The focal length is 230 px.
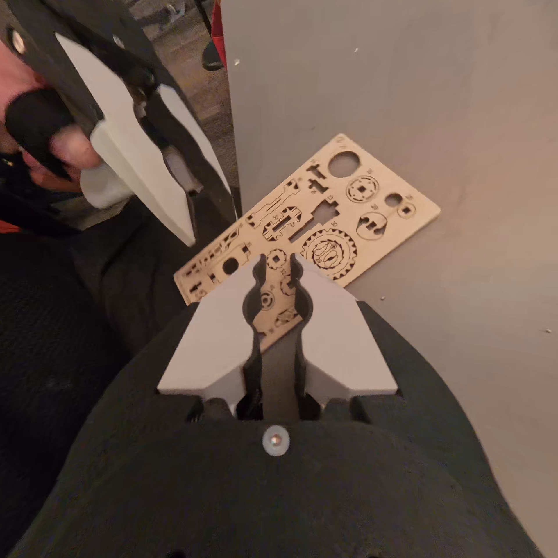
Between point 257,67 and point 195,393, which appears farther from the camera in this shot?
point 257,67

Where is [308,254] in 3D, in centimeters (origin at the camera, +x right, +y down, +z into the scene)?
(2.0, -1.6, 15.7)

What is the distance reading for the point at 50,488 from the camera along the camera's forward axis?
12.8 centimetres

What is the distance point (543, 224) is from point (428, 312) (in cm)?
7.2

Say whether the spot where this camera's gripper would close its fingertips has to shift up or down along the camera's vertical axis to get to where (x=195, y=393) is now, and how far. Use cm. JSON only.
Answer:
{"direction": "down", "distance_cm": 4.5}

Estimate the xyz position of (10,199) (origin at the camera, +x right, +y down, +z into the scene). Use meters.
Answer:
(-0.378, -0.112, 0.329)

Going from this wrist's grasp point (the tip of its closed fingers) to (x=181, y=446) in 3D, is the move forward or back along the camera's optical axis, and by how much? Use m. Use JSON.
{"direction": "back", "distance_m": 0.104}

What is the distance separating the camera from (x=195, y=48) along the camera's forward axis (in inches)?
59.00

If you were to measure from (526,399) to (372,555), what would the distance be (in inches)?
4.69

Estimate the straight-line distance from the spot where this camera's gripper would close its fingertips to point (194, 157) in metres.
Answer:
0.09

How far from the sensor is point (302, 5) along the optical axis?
222 millimetres

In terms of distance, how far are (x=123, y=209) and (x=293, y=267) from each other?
0.744 ft

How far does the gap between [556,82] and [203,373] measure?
0.24 m

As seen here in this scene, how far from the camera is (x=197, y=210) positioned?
201 millimetres

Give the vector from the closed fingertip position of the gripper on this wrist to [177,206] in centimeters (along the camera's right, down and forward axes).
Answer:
(-5.6, -2.5, -2.5)

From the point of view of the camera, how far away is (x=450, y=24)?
16.6 cm

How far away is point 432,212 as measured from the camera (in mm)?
139

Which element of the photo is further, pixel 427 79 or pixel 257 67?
pixel 257 67

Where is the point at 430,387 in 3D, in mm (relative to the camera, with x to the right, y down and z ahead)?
(42, 30, 64)

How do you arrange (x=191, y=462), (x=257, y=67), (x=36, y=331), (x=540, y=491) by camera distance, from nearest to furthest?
(x=191, y=462), (x=540, y=491), (x=36, y=331), (x=257, y=67)

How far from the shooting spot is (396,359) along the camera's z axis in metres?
0.07

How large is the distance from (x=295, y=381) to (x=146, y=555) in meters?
0.11

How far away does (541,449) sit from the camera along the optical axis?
100mm

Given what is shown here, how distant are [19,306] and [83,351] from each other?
0.05 meters

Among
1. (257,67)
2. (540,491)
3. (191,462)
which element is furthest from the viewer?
(257,67)

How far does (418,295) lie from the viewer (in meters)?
0.13
